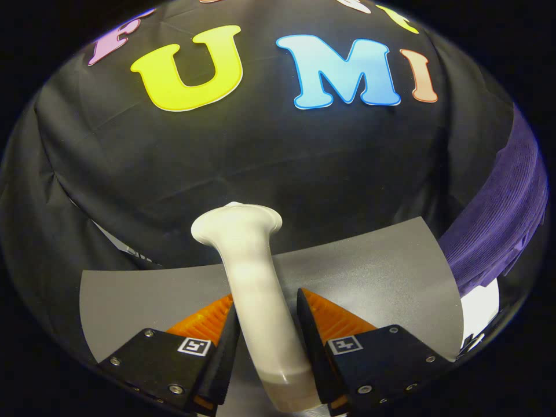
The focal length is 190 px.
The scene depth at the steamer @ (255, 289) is 0.121 m.
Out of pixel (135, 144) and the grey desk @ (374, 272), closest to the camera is the grey desk @ (374, 272).
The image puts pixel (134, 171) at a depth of 0.468 m.
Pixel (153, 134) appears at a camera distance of 0.429 m.
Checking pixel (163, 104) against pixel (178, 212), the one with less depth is pixel (163, 104).
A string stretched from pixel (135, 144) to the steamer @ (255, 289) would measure 0.582 m.
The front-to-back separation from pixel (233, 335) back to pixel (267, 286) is 0.036 m.
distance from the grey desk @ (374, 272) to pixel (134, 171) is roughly 0.666 m
